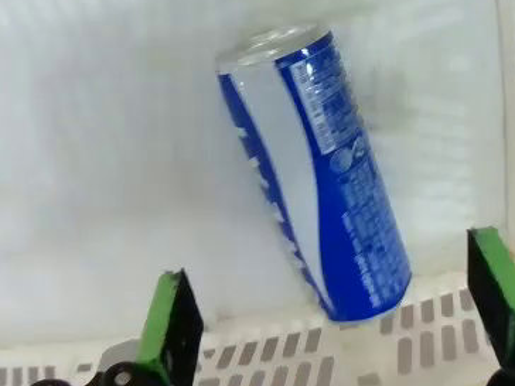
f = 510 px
Question: Report the longest visible dimension of the blue can @ (285, 89).
(A) 14 centimetres (B) 22 centimetres
Answer: A

Question: Quick one: is the blue can @ (285, 89) under 2 centimetres wide?
(A) No (B) Yes
Answer: A

